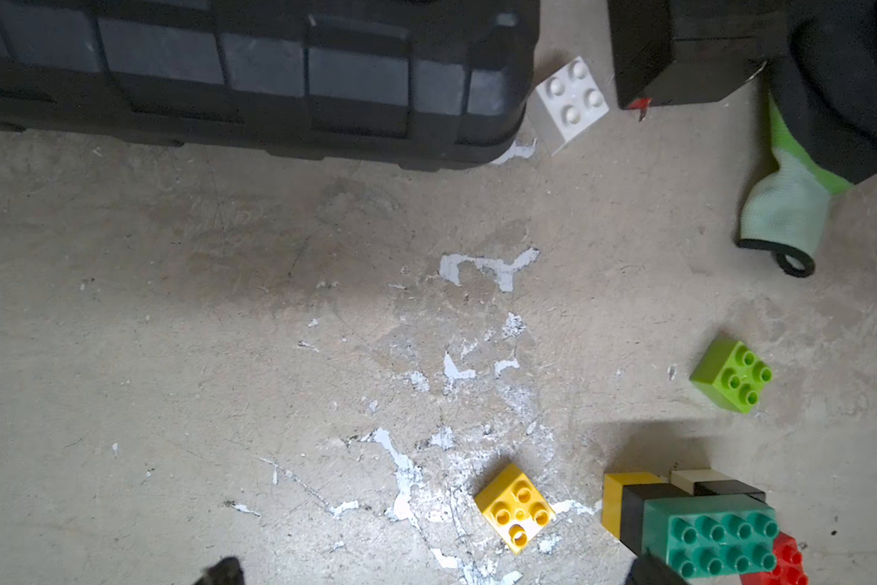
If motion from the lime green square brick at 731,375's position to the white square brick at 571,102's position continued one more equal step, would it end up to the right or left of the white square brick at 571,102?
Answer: left
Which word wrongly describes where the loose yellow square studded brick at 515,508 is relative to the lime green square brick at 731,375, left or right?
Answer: right
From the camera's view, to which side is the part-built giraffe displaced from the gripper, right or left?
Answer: right
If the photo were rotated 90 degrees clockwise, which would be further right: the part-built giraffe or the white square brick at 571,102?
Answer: the white square brick
